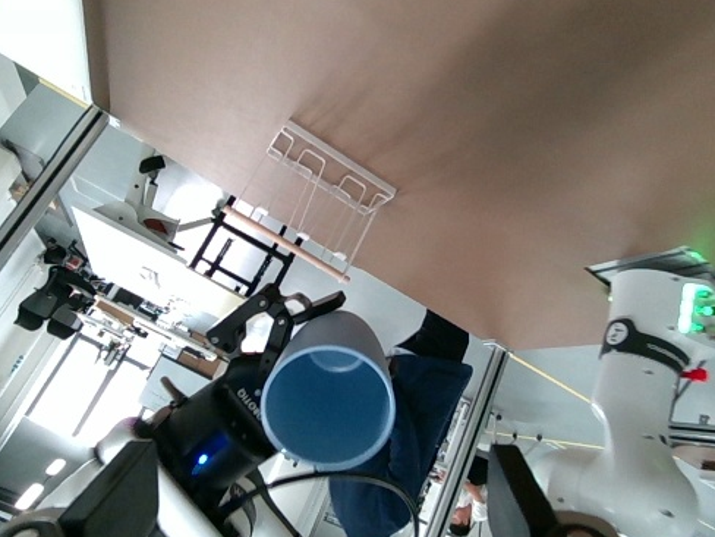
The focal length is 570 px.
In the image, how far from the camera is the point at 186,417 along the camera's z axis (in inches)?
17.41

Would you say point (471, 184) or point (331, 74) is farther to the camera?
point (471, 184)

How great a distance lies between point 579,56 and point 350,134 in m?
0.422

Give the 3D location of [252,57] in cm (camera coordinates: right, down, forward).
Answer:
(-16.0, -32.2, 85.8)

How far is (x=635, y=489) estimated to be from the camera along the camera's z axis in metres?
0.738

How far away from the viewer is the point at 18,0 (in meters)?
1.020

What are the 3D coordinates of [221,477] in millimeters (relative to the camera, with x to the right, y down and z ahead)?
(-100, 155, 426)

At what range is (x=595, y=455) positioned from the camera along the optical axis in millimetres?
812

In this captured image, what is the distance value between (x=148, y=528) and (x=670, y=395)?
33.59 inches

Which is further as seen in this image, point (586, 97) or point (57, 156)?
point (57, 156)

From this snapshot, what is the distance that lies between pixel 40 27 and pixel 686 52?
3.612 feet

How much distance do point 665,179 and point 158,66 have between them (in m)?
0.840

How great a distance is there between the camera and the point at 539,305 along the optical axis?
122.3cm

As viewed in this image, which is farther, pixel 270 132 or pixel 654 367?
pixel 270 132

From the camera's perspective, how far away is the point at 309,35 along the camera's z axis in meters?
0.756

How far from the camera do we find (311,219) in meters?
1.318

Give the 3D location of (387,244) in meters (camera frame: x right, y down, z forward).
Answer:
(0.068, -0.055, 1.280)

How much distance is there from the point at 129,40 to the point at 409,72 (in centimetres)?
53.1

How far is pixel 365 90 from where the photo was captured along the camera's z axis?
2.667 feet

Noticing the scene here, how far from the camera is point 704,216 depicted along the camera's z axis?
73.8 cm

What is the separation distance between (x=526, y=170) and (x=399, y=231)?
0.408 meters

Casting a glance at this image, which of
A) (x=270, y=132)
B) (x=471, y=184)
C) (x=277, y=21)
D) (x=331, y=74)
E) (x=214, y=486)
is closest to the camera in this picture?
(x=214, y=486)

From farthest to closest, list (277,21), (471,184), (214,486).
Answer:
1. (471,184)
2. (277,21)
3. (214,486)
